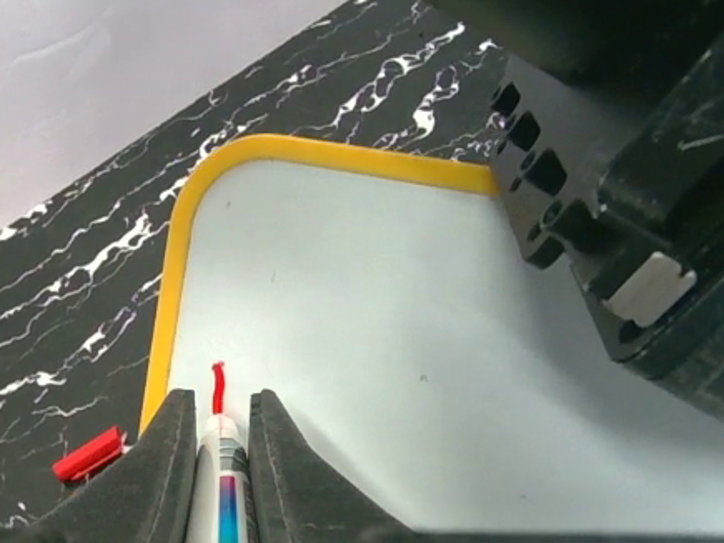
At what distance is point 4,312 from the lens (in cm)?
46.9

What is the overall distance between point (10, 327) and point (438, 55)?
39.1 centimetres

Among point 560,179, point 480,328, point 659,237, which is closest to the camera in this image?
point 659,237

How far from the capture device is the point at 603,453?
0.497 feet

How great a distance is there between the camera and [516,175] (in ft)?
0.436

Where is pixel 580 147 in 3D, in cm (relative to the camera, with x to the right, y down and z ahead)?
(2.9, -1.7, 10.5)

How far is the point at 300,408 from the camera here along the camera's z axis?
6.43 inches

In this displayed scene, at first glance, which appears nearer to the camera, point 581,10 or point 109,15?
point 581,10

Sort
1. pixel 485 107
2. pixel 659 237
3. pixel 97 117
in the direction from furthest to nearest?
pixel 97 117 > pixel 485 107 > pixel 659 237

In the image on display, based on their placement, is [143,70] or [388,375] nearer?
[388,375]

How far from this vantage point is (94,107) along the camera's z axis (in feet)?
1.934

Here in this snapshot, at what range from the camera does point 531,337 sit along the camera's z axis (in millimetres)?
157

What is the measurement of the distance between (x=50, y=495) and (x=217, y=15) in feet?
1.443

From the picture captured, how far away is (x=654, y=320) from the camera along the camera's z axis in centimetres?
9.8

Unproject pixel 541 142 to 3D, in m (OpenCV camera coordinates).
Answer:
(0.027, -0.020, 0.118)

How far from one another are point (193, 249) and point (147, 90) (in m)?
0.486

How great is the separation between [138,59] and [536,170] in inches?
21.87

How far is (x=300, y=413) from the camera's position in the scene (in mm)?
163

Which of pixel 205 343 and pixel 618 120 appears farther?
pixel 205 343

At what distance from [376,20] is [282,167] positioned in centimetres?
52.6

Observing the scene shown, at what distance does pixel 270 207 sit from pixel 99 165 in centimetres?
45.2

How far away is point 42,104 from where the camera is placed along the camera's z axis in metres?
0.557

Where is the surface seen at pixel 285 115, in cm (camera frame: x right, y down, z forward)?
(-6.2, -12.3, 57.9)
